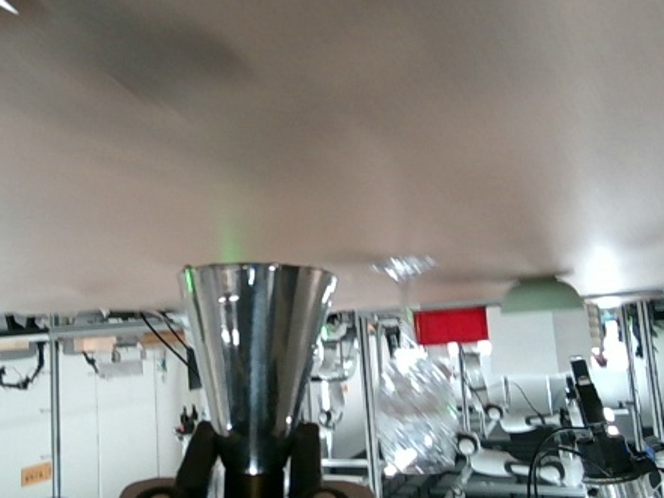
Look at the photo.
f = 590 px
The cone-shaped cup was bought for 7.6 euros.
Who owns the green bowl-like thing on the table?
I can't tell from the photo who owns it.
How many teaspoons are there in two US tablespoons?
Six teaspoons
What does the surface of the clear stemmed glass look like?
It looks faceted or bumpy, with lots of sparkling highlights.
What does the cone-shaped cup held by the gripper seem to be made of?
Shiny, polished metal
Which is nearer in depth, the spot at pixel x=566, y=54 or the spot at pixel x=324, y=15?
spot at pixel x=324, y=15
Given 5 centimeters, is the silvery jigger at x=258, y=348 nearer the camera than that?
no
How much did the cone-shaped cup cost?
It cost 7.6 euros.
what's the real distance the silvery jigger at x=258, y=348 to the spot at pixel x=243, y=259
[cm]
32.9
